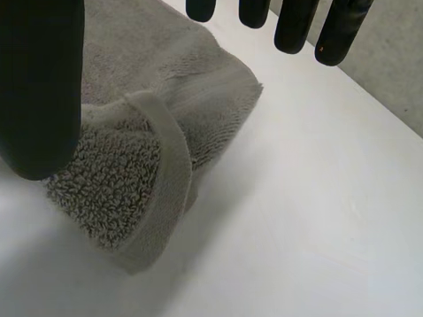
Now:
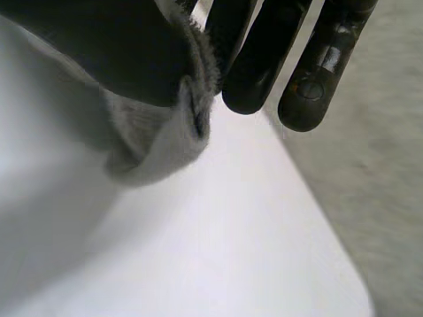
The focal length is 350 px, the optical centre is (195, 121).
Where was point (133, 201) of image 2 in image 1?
[249, 163]
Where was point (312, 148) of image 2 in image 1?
[394, 77]
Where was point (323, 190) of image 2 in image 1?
[420, 119]
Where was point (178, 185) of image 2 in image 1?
[283, 139]
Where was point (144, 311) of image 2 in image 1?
[312, 274]
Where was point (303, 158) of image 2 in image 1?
[386, 92]
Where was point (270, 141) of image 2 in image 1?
[345, 83]
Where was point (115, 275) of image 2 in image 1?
[266, 242]
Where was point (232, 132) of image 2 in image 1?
[308, 80]
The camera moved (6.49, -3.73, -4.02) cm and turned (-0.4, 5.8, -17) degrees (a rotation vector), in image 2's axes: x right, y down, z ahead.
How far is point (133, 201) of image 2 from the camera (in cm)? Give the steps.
In image 1: (249, 163)
Lens distortion: small
With the camera's turn undone = (249, 163) rotated by (0.4, -5.8, 17) degrees = (200, 169)
Parallax in x = 200 - 133 = 67 px
Pixels from centre = 200 - 195 = 5 px
Depth = (focal length * move right - pixels from centre * move ahead) / parallax = (350 * 6.49 - 5 * (-4.02)) / 67 = (2271.5 - (-20.1)) / 67 = 2291.6 / 67 = 34.2 cm
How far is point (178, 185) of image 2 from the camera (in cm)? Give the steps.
In image 1: (283, 139)
Lens distortion: small
With the camera's turn undone = (283, 139) rotated by (0.4, -5.8, 17) degrees = (238, 156)
Parallax in x = 238 - 178 = 60 px
Pixels from centre = 238 - 195 = 43 px
Depth = (focal length * move right - pixels from centre * move ahead) / parallax = (350 * 6.49 - 43 * (-4.02)) / 60 = (2271.5 - (-172.86)) / 60 = 2444.36 / 60 = 40.7 cm
